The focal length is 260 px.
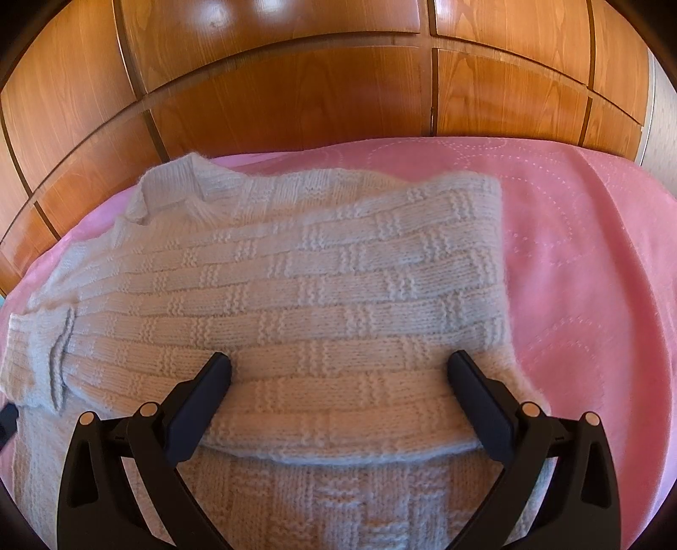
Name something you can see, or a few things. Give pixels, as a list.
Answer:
- pink blanket (571, 275)

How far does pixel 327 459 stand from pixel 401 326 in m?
0.069

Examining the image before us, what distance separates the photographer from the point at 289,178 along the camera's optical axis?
0.662 feet

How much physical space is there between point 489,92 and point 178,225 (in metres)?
0.467

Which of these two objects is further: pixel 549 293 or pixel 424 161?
pixel 424 161

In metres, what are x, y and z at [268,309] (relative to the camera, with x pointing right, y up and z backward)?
(-0.035, -0.014, -0.131)

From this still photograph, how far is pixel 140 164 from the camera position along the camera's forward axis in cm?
29.5

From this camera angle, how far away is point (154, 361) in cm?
11.8

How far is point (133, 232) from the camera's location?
0.579 ft

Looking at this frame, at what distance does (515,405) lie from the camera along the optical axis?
6.7cm

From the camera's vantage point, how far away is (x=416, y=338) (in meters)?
0.117

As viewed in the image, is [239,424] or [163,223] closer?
[239,424]

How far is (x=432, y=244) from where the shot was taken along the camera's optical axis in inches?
5.12

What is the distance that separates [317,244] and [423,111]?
317 mm

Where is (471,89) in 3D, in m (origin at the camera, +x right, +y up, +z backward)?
(0.208, 0.297, -0.281)

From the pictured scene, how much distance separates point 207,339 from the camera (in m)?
0.125

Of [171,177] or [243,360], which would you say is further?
[171,177]

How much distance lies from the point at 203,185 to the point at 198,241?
6.4 centimetres
